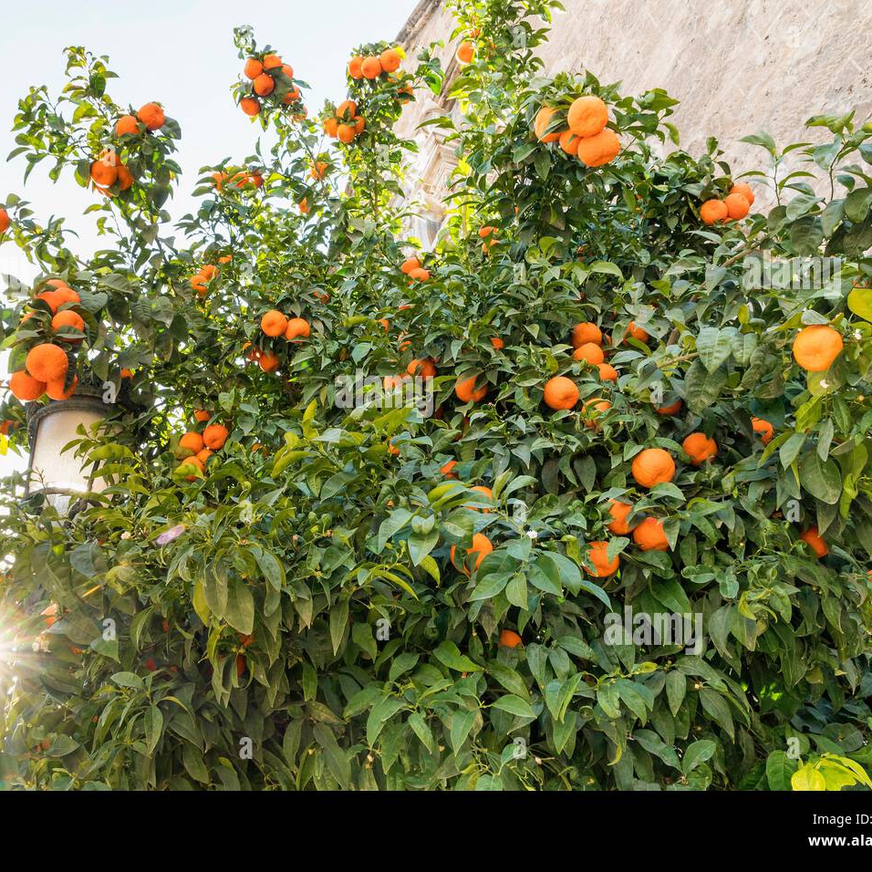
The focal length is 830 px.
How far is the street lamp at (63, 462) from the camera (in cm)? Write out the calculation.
Edge pixels: (90, 384), (61, 513)
Physical span ≈ 31.4 cm
Span in pixels = √((90 - 61)² + (513 - 384)²) = 132 px
Depth = focal length × physical span / span in pixels = 830 × 31.4 / 132 = 197.4 cm
